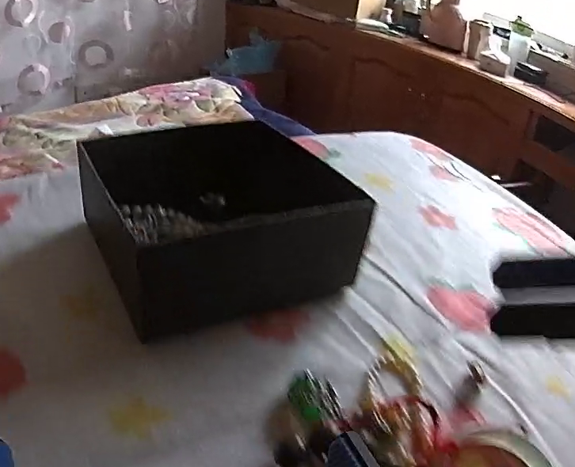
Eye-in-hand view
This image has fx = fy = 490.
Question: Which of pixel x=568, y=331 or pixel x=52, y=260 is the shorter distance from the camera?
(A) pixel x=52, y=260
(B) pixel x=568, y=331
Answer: B

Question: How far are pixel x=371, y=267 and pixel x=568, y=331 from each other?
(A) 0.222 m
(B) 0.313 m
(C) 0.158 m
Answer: C

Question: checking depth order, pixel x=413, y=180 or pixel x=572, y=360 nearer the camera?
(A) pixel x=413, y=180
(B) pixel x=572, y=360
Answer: B

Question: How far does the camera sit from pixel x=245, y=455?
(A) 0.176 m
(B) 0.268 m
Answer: A

